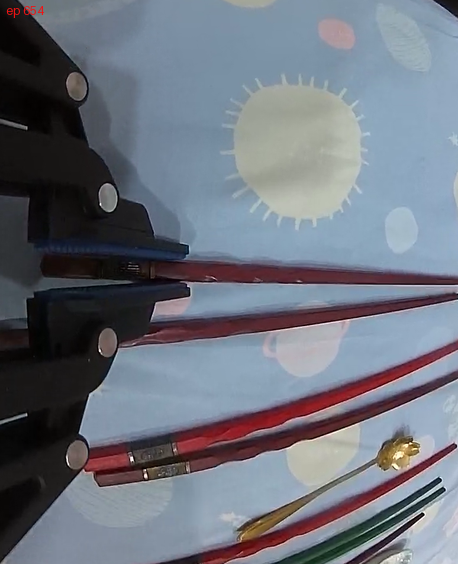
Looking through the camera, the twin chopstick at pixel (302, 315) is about 6in away.
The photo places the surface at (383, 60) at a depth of 6in.
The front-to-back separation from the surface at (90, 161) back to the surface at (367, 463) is 4in.
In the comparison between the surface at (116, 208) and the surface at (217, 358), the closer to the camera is the surface at (116, 208).
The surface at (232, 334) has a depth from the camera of 6in.
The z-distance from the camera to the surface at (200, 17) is 5in.
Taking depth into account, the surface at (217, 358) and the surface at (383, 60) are 7in apart.
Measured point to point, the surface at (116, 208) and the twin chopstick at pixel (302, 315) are 4in apart.
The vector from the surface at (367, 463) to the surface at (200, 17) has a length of 10in.
